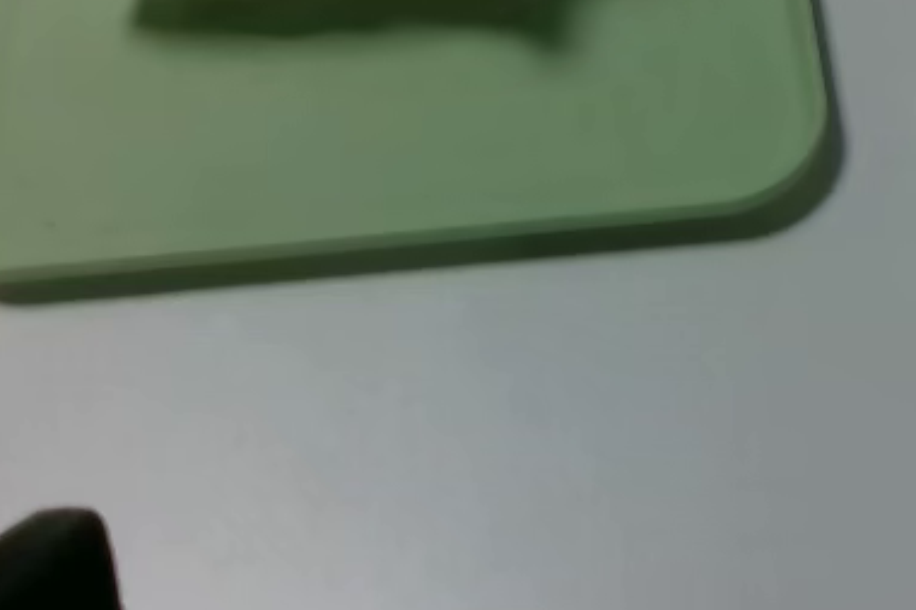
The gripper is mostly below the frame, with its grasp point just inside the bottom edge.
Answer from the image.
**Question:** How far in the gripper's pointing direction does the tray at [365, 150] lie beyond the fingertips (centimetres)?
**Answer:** 29.3

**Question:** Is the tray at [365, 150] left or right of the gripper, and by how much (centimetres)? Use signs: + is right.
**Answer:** -8.8

